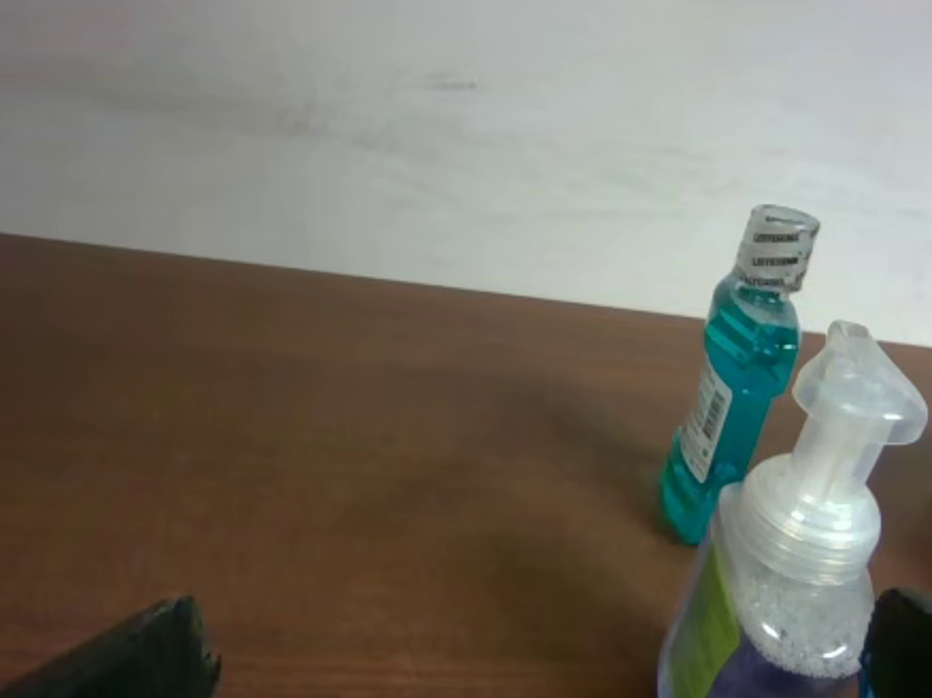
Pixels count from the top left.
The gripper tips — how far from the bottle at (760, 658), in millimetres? about 122 millimetres
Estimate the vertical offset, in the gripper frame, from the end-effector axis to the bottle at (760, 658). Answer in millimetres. down 81 millimetres
